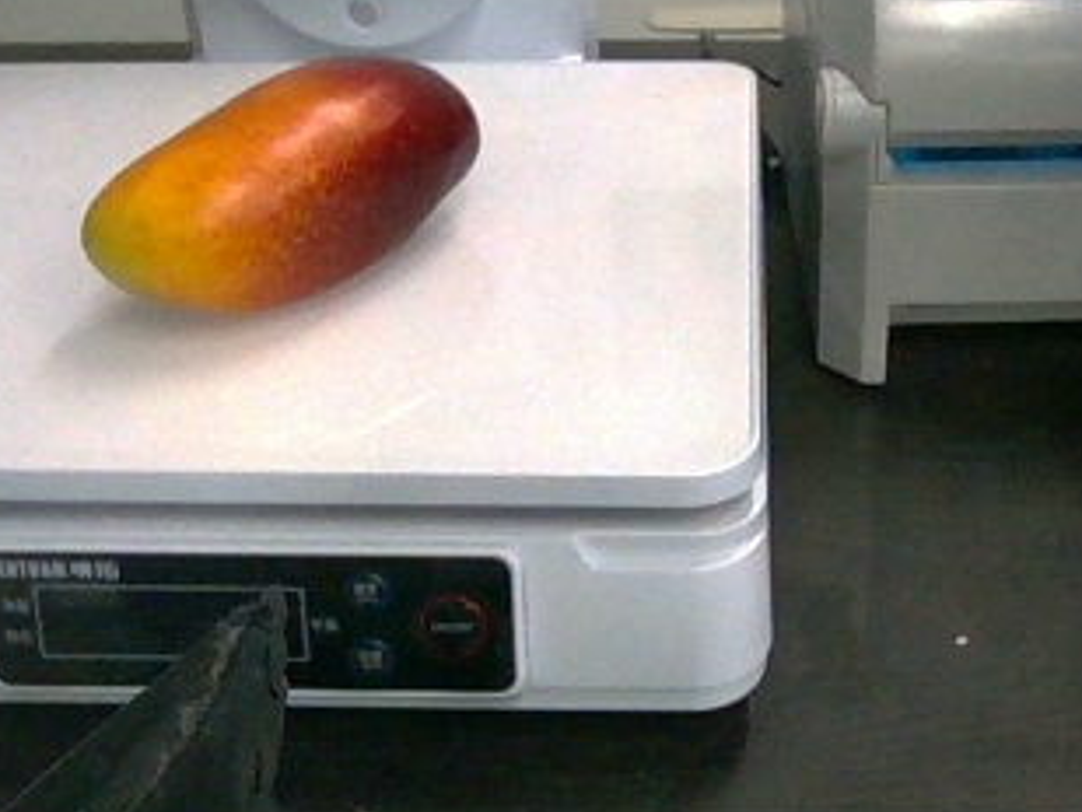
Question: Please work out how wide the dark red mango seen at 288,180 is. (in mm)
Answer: Maybe 58 mm.

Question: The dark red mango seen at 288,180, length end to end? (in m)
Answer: My estimate is 0.111 m.

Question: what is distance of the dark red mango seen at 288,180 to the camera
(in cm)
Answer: It's 37.7 cm away.

